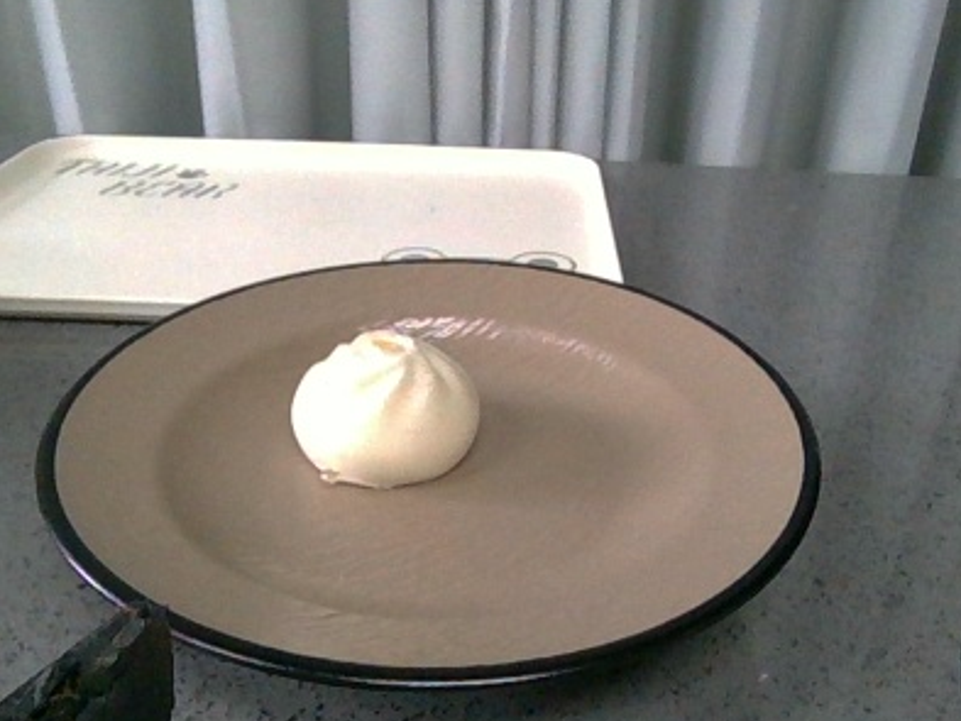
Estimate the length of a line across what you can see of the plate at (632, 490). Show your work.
True size: about 21.3 cm
Edge pixels: (37, 474), (817, 474)
Apparent size = 817 - 37 = 780 px
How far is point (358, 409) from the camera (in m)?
0.288
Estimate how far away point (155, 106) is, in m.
0.750
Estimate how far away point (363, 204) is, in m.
0.607
